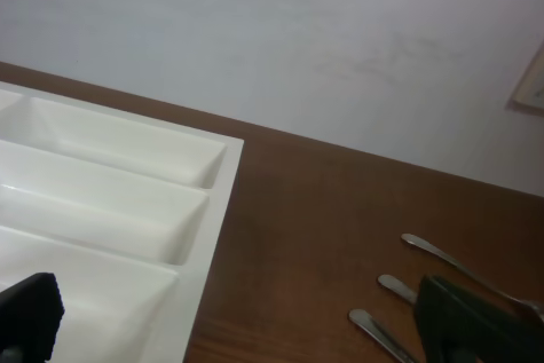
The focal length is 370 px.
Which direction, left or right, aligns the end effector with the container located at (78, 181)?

left

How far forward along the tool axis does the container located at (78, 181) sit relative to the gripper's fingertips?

around 9.4 in

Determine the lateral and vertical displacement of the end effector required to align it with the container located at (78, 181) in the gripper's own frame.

5.9 in to the left and 3.9 in down

